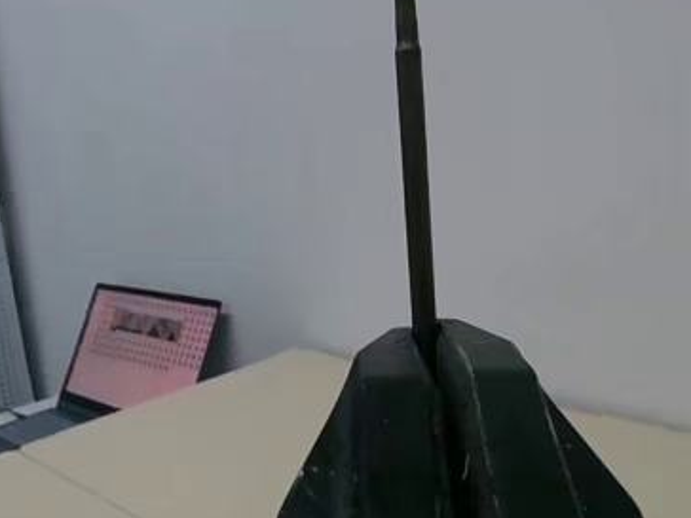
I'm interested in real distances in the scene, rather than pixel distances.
The point at (545, 403) lies at a distance from the point at (200, 348) of about 95.7 cm.
The camera sees the point at (545, 403) at a depth of 7.4 cm.
Seen from the camera, the point at (200, 348) lies at a depth of 100.0 cm.
The distance between the lens and the point at (304, 338) is 91.5 cm.
The camera sees the point at (234, 338) at a depth of 100.5 cm.
The distance separating the point at (494, 363) and the point at (466, 467) is roughly 1.3 cm.
